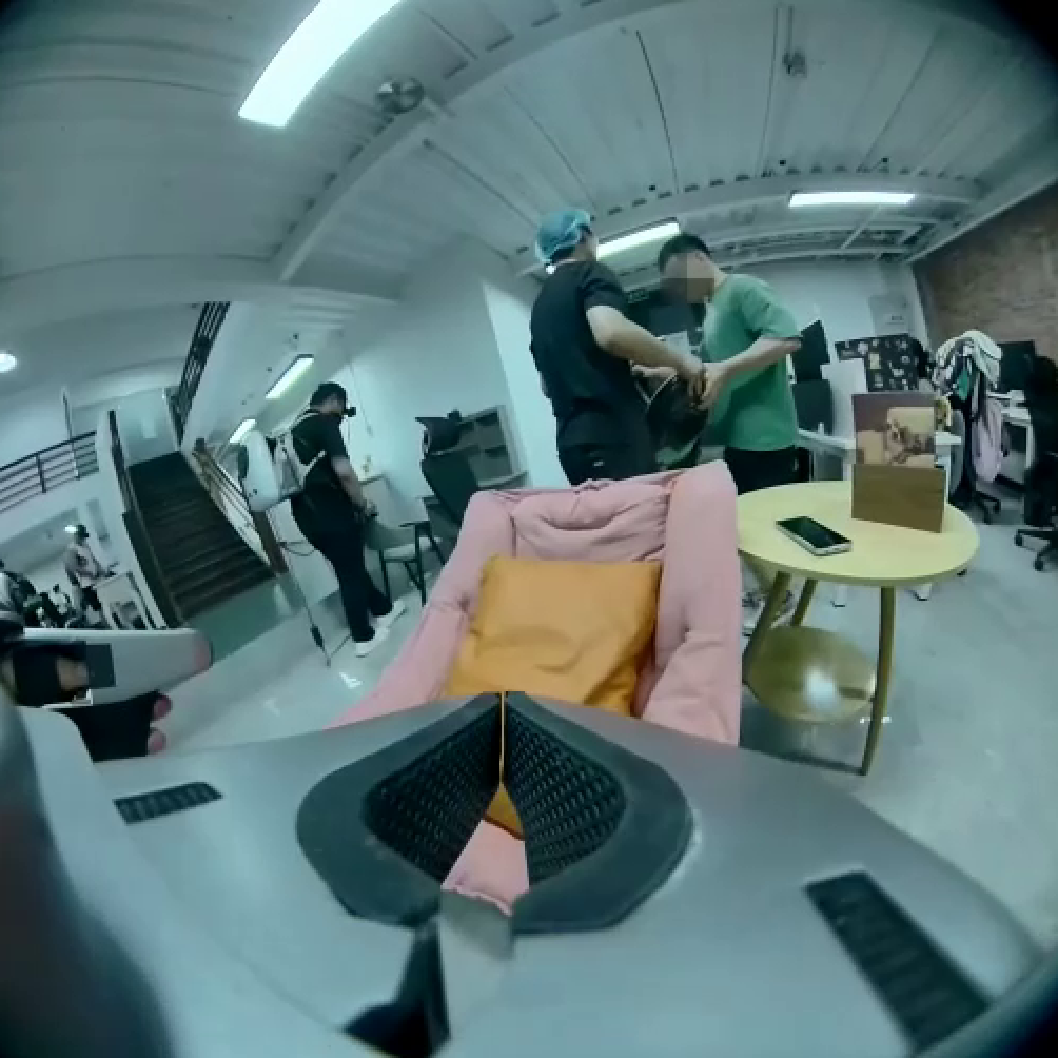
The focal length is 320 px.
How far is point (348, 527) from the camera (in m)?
1.694
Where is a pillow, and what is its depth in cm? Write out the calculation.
Location: (561, 622)
Edges: (472, 619), (650, 640)
Size in the image = √((650 − 472)² + (640 − 619)²) = 179 px
Real size ≈ 33.3 cm
Depth = focal length × real size / size in the image = 320 × 33.3 / 179 = 59.5 cm
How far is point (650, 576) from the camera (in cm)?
57.0
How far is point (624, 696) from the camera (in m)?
0.462
